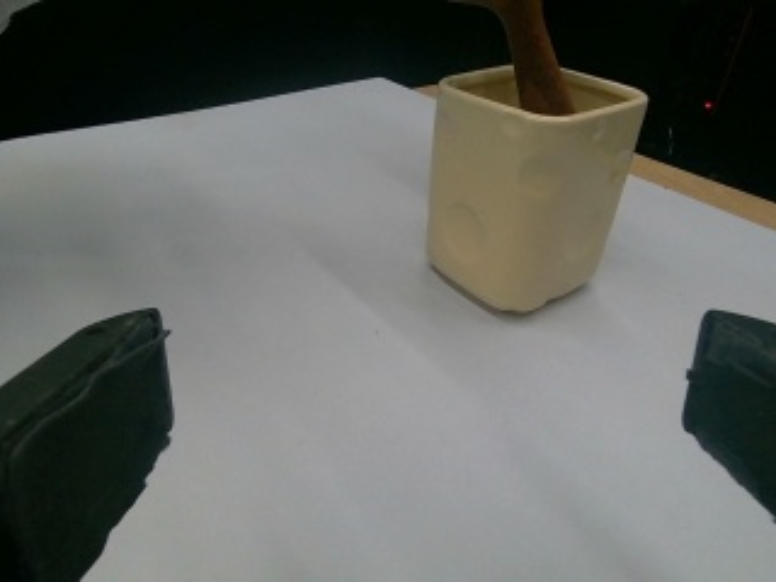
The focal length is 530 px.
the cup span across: 9.6 cm.
